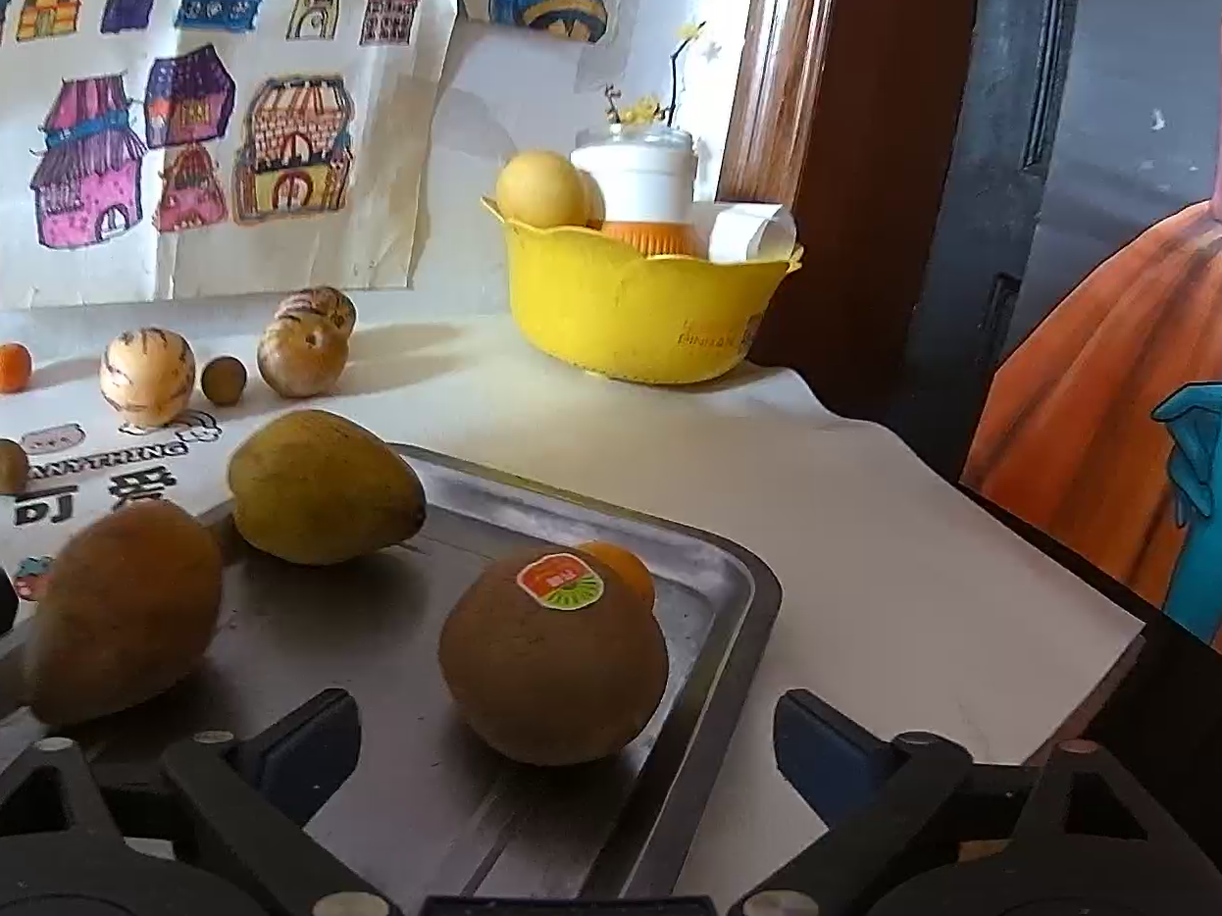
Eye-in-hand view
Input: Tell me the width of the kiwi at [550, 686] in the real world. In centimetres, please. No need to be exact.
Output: about 6 cm
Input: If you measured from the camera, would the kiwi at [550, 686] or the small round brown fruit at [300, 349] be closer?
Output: the kiwi
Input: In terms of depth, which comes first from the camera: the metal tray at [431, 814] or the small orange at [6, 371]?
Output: the metal tray
